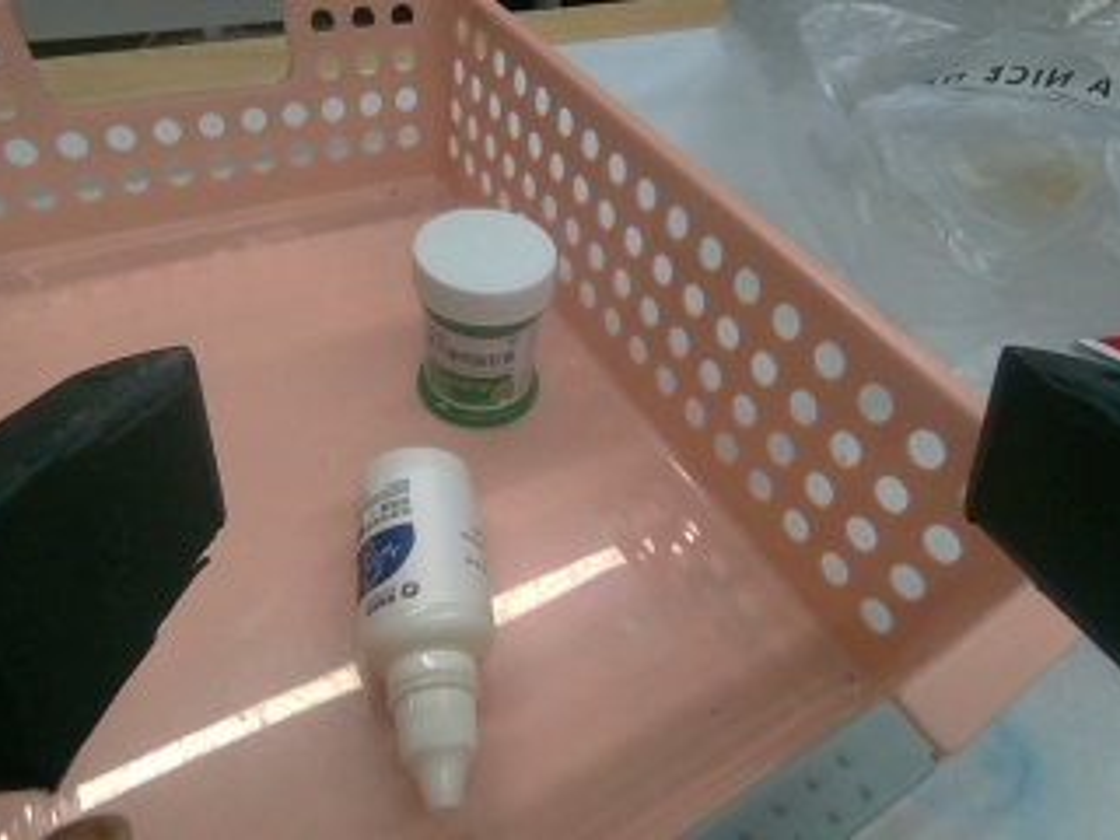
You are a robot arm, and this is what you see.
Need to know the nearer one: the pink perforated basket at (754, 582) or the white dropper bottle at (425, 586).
the white dropper bottle

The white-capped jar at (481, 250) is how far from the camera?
around 21 cm

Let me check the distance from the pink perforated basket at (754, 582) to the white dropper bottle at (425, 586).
around 10 cm

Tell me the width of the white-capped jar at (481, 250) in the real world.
around 3 cm

